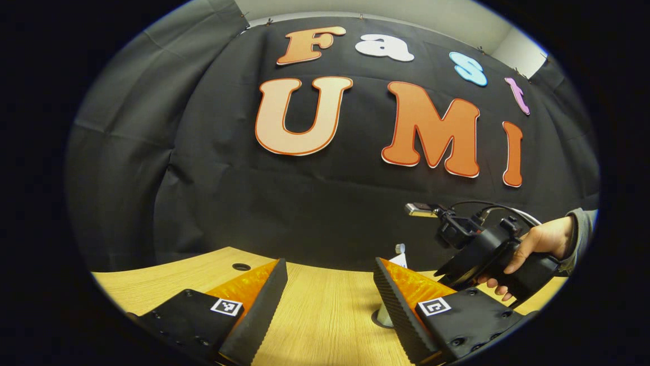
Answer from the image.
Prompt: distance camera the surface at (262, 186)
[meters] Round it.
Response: Its depth is about 0.56 meters.

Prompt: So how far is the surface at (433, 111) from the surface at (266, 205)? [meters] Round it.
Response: Somewhere around 0.67 meters.

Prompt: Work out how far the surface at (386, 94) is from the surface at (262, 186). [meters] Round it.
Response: About 0.54 meters apart.

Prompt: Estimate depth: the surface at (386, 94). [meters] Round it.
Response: It's about 0.51 meters away.

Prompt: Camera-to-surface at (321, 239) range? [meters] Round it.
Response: Its depth is about 0.54 meters.

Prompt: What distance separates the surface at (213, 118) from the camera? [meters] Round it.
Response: I'd estimate 0.52 meters.

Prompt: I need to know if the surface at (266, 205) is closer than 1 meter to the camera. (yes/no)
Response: Yes

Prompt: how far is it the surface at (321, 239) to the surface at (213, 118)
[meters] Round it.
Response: Just about 0.61 meters.

